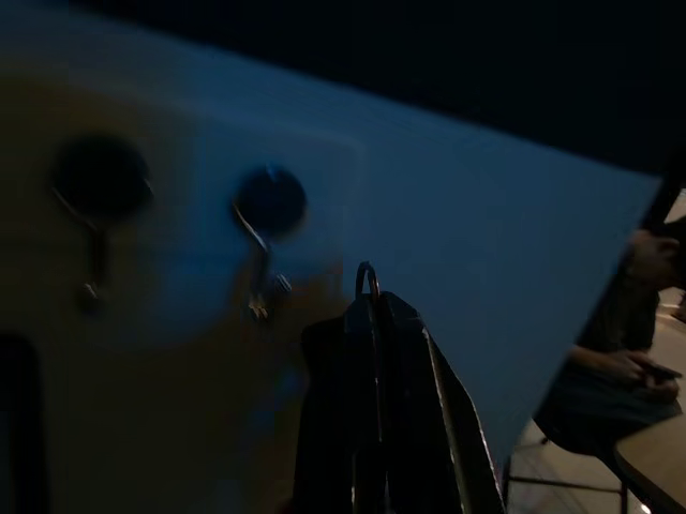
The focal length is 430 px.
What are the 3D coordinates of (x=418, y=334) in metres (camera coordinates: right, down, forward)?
(0.015, 0.016, 0.086)

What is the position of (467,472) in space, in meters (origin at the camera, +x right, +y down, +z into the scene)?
(0.019, 0.033, 0.065)

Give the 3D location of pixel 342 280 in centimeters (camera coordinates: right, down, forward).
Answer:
(0.0, 0.7, 12.2)

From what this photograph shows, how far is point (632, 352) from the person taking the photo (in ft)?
3.13

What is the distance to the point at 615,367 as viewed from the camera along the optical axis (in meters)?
0.94

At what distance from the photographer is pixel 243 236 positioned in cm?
10.6

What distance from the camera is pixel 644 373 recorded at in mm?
937

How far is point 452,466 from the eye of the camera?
6.5cm

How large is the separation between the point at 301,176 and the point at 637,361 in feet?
3.62

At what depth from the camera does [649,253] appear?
95.1 cm

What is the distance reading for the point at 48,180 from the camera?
8.6cm

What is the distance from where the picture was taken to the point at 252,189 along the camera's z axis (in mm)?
103

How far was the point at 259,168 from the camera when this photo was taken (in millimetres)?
102
